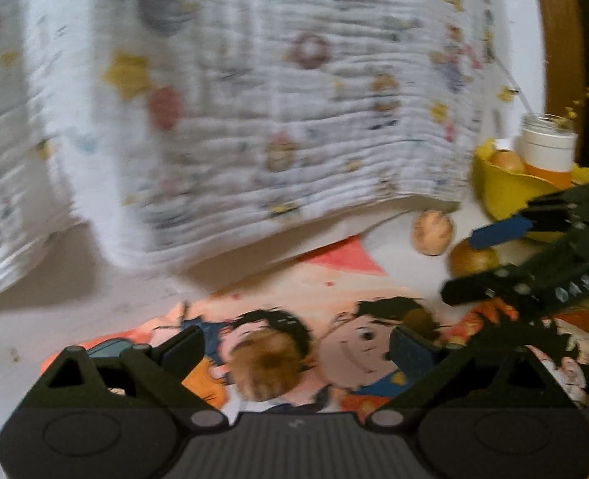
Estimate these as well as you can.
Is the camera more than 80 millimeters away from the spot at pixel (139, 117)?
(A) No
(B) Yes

B

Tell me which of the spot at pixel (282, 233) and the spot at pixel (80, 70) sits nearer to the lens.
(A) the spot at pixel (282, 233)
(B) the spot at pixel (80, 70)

B

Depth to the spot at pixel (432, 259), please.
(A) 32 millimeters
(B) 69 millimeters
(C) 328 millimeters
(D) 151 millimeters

C

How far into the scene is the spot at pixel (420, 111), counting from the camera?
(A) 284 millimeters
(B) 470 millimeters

A

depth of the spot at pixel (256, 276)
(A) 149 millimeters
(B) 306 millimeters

B

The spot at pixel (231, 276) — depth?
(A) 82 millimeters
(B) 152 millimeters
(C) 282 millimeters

C

